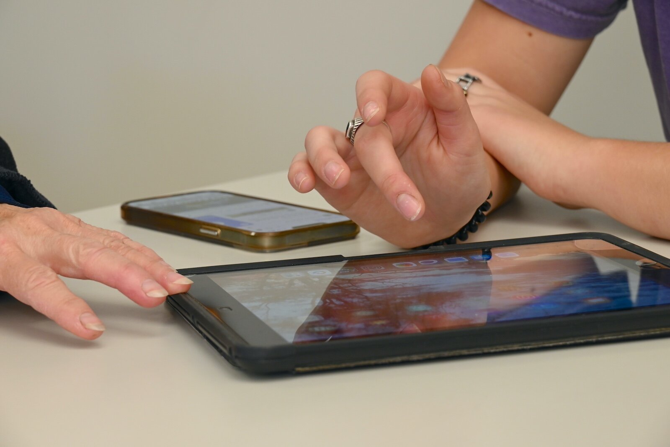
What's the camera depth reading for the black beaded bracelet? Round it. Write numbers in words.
Sixty centimetres
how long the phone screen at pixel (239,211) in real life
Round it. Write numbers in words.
Thirteen centimetres
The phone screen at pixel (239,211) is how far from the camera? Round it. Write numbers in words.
Sixty-two centimetres
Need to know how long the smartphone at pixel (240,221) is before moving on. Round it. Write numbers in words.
Fourteen centimetres
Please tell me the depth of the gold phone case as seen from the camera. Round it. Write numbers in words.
Fifty-seven centimetres
